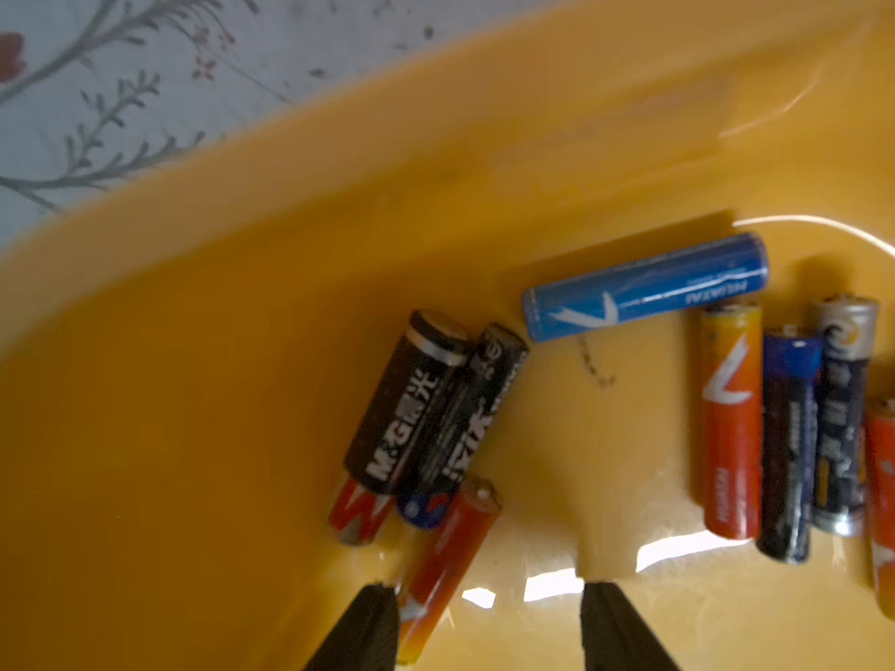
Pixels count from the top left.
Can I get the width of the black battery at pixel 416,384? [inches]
0.5 inches

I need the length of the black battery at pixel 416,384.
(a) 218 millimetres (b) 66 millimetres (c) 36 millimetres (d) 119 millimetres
c

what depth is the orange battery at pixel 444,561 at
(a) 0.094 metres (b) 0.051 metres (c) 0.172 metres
a

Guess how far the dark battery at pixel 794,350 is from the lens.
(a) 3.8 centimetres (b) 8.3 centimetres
b

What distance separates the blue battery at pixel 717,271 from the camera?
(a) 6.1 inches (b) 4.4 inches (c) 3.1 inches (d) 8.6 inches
c

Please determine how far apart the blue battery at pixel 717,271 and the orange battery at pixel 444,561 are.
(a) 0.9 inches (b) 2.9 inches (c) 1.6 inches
b

